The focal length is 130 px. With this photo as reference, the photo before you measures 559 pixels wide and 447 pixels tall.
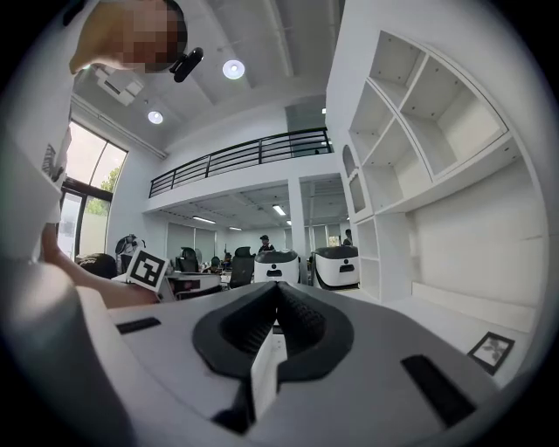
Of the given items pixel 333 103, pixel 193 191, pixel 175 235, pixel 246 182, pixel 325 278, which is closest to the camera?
pixel 325 278

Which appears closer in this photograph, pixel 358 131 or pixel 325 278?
pixel 358 131

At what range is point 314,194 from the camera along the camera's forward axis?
3346 millimetres

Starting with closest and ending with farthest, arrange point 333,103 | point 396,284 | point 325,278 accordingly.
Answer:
point 396,284 < point 325,278 < point 333,103

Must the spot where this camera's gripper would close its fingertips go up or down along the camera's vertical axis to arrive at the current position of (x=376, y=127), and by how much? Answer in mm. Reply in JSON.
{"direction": "up", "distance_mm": 707}

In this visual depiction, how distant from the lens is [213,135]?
336.0 centimetres

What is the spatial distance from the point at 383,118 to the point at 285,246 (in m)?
5.279

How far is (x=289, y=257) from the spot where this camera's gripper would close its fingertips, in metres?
1.389

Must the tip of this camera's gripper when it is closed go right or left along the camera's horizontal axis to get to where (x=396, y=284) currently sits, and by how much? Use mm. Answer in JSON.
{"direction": "right", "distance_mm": 660}

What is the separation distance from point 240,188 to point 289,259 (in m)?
1.854

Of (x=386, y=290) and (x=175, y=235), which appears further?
(x=175, y=235)

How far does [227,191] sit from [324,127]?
2.586m

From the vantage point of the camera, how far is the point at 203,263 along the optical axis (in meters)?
5.395

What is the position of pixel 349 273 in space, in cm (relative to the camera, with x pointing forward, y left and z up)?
(123.4, -74.2, -58.2)

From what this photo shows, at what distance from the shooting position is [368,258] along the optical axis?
729 millimetres

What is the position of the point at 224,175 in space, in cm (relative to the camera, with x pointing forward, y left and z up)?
(273.7, 123.4, 97.4)

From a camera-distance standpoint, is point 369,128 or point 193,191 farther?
point 193,191

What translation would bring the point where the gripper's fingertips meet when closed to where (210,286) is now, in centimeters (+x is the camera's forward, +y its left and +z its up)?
(13.8, 13.9, -9.3)

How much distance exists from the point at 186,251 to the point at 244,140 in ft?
9.530

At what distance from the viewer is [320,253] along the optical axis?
1456 mm

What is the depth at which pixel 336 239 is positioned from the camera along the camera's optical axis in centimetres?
545.7

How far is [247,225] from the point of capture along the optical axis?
567.6cm

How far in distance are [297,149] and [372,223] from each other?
2387mm

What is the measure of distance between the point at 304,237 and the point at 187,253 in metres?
1.812

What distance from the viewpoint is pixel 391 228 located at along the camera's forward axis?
61.4 cm

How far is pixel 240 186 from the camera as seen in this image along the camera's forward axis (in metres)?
2.578

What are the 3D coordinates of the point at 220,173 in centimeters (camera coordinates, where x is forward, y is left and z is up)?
(284.6, 137.5, 106.2)
